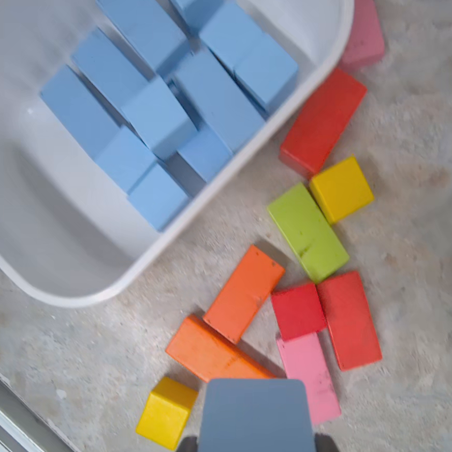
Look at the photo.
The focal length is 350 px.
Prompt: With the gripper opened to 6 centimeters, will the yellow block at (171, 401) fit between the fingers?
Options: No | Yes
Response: Yes

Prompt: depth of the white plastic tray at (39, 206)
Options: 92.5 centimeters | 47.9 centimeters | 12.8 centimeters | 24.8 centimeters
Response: 24.8 centimeters

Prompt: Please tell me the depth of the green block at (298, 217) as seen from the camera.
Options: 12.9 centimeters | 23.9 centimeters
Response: 23.9 centimeters

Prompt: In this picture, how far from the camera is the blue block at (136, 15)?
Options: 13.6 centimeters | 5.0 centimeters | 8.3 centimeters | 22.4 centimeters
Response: 22.4 centimeters

